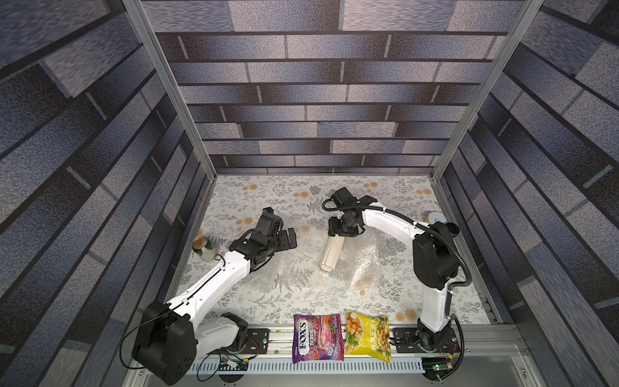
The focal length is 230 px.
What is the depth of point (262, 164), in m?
1.230
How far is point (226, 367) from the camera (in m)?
0.738
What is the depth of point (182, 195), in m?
1.001
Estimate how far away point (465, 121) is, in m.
1.000
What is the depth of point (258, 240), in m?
0.642
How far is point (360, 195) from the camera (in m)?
1.150
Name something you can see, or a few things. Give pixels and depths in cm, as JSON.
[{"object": "purple Fox's candy bag", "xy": [316, 337], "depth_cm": 73.7}, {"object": "yellow snack bag", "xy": [364, 334], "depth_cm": 73.2}]
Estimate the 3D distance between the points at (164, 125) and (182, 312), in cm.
73.4
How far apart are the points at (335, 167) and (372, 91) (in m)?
0.429
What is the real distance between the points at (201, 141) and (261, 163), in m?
0.301
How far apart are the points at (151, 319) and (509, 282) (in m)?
1.044
